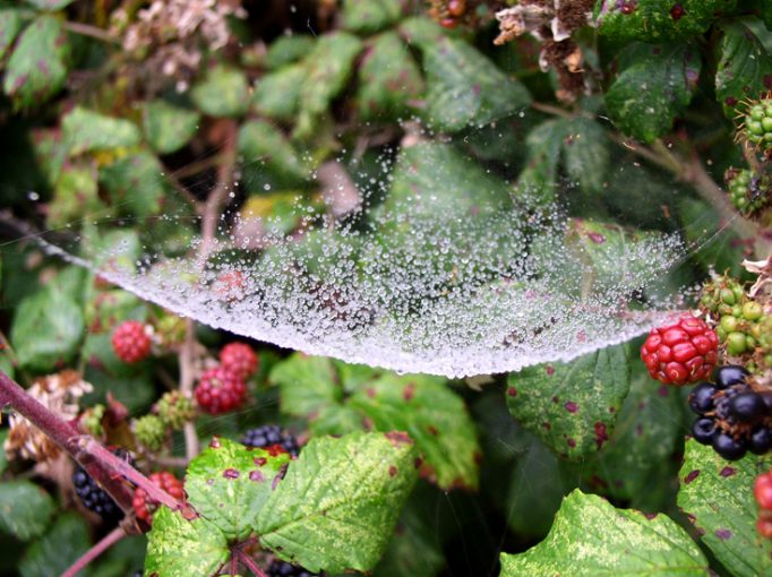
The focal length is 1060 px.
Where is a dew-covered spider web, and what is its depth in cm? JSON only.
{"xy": [411, 231], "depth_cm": 27.7}
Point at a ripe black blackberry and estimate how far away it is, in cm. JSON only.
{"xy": [731, 415], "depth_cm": 19.6}
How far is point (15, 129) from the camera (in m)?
0.372
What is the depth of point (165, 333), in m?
0.307
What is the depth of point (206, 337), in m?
0.310
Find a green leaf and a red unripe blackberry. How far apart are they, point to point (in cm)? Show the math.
Green leaf: at (340, 501), depth ≈ 23.7 cm
Red unripe blackberry: at (680, 351), depth ≈ 21.8 cm
Difference across the image ≈ 7.9 cm
Depth difference = 23.7 − 21.8 = 1.9 cm
Straight-line distance = √(difference across the image² + depth difference²) = √(7.9² + 1.9²) = 8.1 cm
